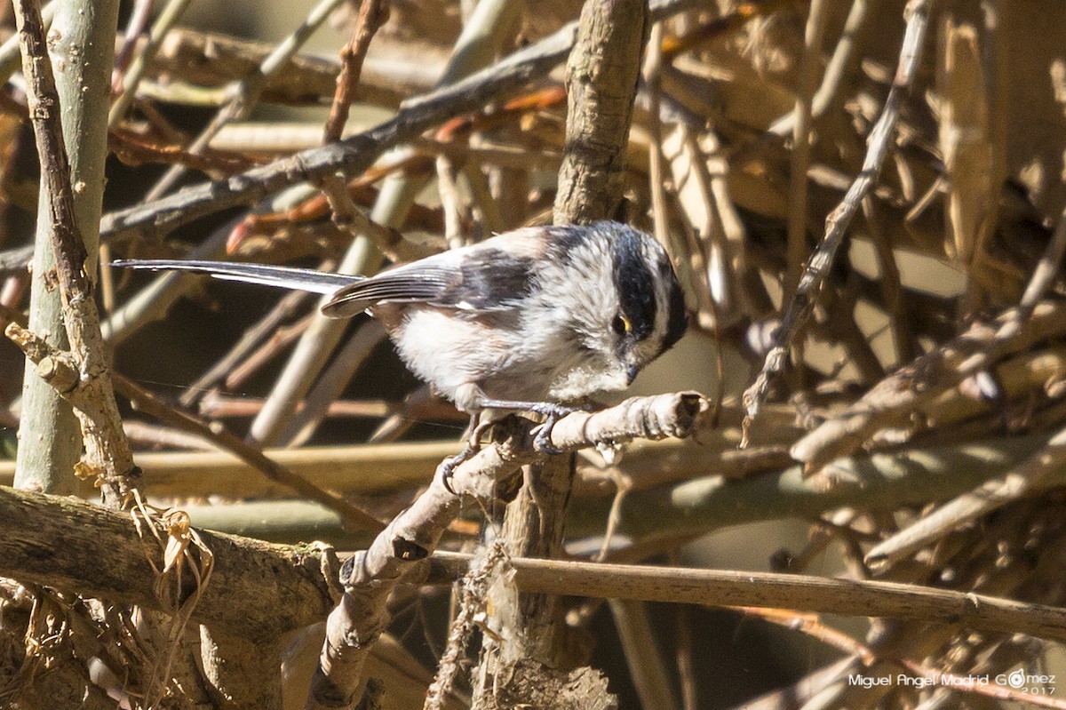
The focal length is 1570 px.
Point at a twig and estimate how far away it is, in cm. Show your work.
Pixel: (244, 453)
Opposite edges: (114, 380), (380, 530)
Apparent size = √((380 - 114)² + (530 - 380)²) = 305 px
True size ≈ 7.3 cm
Depth = focal length × true size / apparent size = 1570 × 7.3 / 305 = 37.6 cm
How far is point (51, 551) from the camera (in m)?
0.269
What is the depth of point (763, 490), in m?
0.408
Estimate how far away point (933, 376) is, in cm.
40.1
